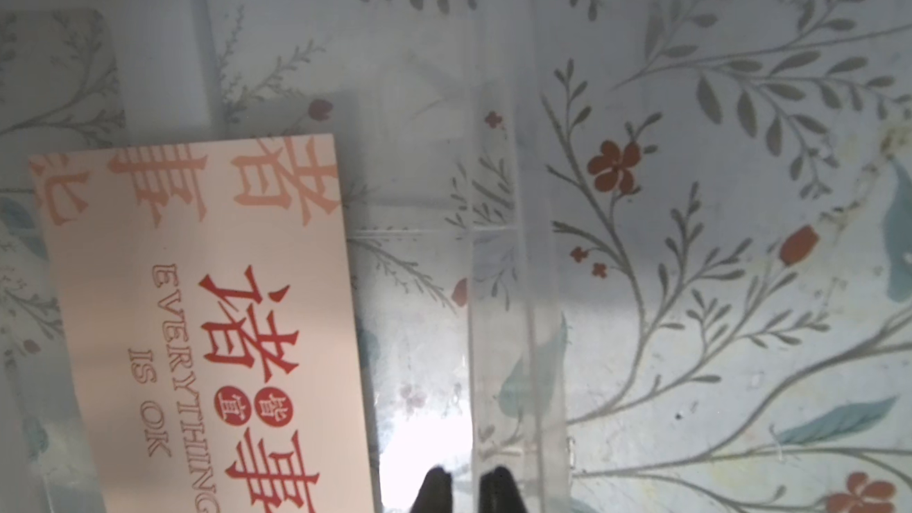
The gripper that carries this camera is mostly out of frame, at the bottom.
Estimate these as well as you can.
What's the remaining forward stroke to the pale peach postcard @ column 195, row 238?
6.0 cm
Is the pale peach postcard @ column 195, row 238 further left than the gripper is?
yes
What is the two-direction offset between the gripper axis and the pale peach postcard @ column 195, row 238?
8.4 cm to the left, 2.3 cm up
